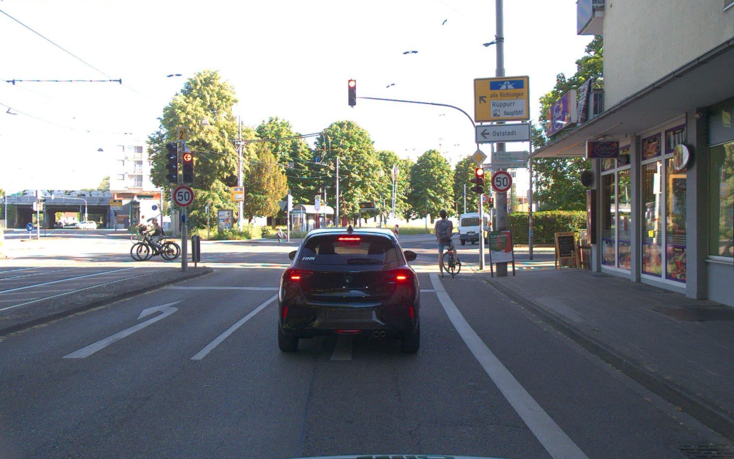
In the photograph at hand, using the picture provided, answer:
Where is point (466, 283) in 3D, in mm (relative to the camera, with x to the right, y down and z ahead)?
(2388, 1412, 15792)

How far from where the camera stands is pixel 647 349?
697 centimetres

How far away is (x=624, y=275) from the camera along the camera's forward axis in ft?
48.9

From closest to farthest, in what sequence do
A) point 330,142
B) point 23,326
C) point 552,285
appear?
point 23,326
point 552,285
point 330,142

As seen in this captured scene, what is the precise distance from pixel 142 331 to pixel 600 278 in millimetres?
10549

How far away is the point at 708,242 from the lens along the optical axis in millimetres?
10628

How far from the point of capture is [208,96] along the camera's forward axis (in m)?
57.9

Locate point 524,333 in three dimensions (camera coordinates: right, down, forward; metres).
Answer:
(2.14, 1.45, 8.73)

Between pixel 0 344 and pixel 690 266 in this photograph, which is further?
pixel 690 266

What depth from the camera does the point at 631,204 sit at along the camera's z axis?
14002mm

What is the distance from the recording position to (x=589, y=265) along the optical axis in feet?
60.7

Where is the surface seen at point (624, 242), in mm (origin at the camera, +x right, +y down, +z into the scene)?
(6116, 389, 15024)

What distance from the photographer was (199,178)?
59.8 metres

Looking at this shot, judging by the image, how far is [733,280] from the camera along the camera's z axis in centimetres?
988

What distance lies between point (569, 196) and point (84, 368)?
3581 centimetres

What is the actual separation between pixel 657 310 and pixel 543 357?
327 centimetres

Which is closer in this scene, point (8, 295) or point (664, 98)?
point (664, 98)

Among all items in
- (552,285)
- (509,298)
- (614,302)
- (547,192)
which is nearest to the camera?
(614,302)

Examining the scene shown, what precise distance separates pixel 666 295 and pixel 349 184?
2549 inches

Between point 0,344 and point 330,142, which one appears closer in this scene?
point 0,344

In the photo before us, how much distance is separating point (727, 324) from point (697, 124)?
3995 mm

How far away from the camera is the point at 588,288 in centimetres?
1281

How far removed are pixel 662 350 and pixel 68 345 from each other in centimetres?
702
